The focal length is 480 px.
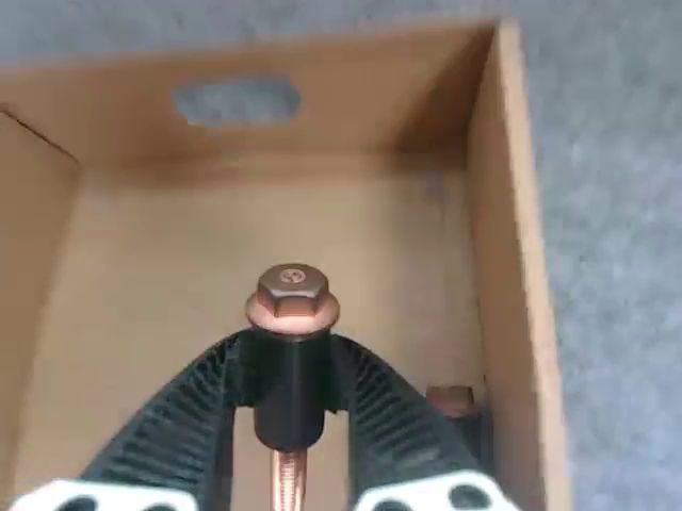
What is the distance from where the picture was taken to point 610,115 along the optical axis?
0.200 m

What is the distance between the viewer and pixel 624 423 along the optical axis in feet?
0.531

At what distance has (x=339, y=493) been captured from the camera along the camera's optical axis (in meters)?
0.175

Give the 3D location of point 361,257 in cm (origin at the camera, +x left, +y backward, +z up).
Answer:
(-0.6, -20.7, -0.1)

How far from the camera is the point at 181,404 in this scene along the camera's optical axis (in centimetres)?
9.5

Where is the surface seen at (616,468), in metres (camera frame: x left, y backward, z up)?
(-0.088, -0.157, -0.070)

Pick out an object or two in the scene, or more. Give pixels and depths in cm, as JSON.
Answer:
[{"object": "copper bolt", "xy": [293, 301], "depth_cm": 10.7}]

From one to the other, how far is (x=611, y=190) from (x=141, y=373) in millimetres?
208

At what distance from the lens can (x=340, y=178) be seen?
221 mm

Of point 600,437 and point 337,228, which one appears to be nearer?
point 600,437

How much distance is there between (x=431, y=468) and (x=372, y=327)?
0.375 feet

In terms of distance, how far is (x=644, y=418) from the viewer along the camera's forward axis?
162mm

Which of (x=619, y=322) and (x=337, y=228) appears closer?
(x=619, y=322)

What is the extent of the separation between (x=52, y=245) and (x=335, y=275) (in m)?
0.138

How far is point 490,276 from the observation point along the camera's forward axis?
0.167 metres

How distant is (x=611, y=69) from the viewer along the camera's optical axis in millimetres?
207

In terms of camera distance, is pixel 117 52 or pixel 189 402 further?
pixel 117 52

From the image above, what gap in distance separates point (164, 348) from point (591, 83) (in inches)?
8.54
